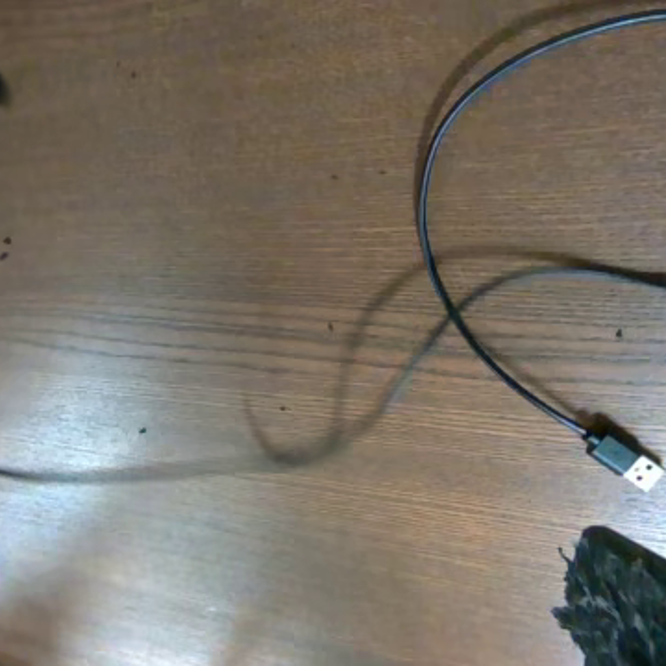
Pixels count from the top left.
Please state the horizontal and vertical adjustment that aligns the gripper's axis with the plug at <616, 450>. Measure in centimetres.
13.8 cm to the right, then 8.0 cm down

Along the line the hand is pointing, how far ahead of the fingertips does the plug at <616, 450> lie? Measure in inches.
5.5 in

